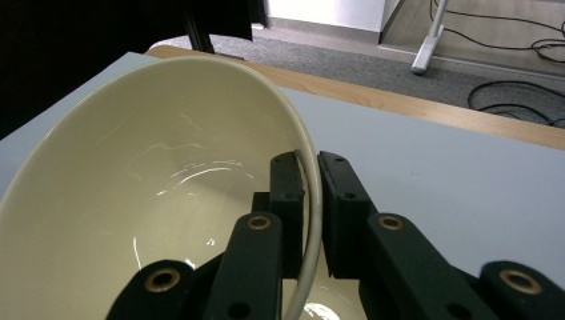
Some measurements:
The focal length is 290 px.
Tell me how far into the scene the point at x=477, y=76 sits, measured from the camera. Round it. The point at x=477, y=76 sits about 146 cm away.
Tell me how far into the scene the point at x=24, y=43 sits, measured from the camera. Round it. The point at x=24, y=43 sits about 95 cm away.
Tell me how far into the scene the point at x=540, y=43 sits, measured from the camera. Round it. The point at x=540, y=43 sits about 160 cm away.
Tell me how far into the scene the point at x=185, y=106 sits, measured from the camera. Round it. The point at x=185, y=106 sits about 17 cm away.
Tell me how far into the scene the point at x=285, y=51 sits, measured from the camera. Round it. The point at x=285, y=51 sits about 179 cm away.
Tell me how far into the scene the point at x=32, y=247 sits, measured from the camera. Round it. The point at x=32, y=247 sits about 13 cm away.
